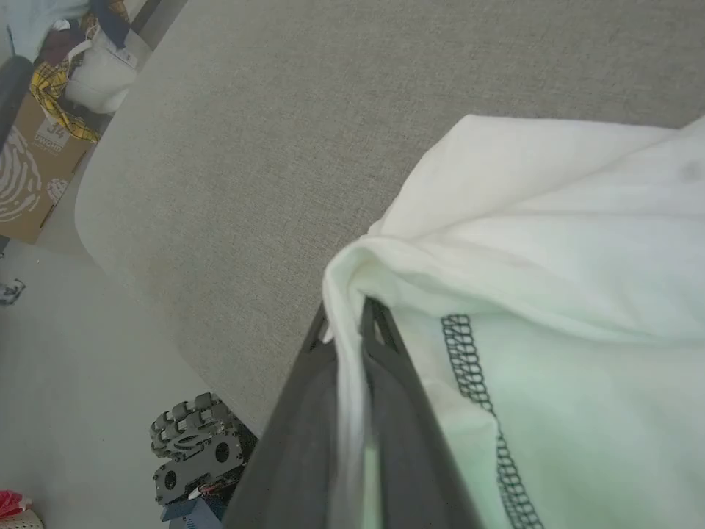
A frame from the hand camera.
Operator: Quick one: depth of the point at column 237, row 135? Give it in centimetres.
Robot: 30.3 cm
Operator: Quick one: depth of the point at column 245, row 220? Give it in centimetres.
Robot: 26.3 cm
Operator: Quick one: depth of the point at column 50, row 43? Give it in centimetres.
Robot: 107.2 cm
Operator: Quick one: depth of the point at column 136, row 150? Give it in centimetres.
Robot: 39.3 cm
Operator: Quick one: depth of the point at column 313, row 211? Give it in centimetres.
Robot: 23.0 cm
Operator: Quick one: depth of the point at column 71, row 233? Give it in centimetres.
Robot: 139.5 cm
